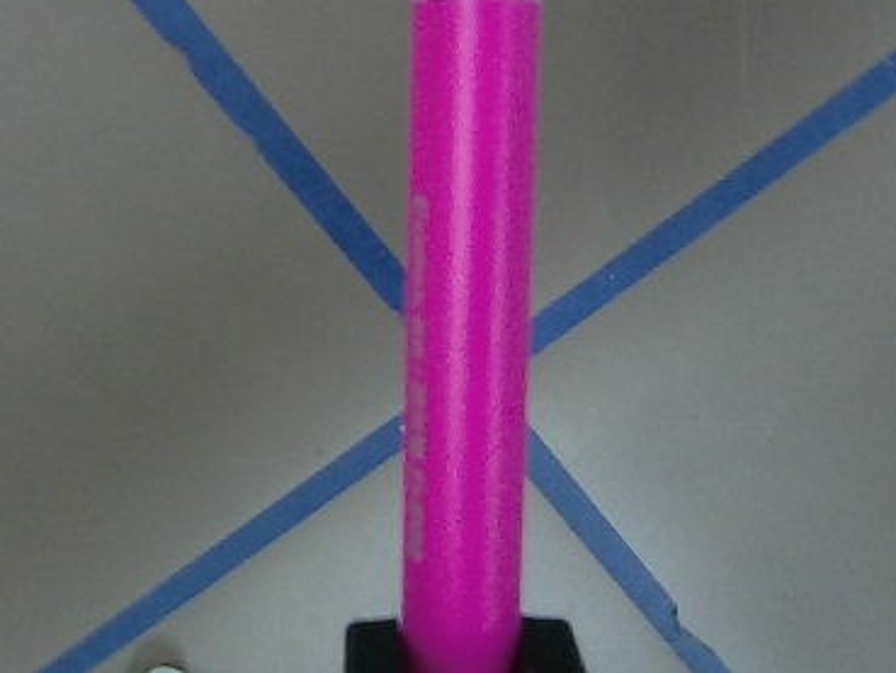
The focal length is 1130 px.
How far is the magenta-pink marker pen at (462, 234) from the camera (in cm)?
14.0
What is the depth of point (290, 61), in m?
0.268
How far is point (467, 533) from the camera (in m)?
0.141
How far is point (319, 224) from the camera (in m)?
0.285
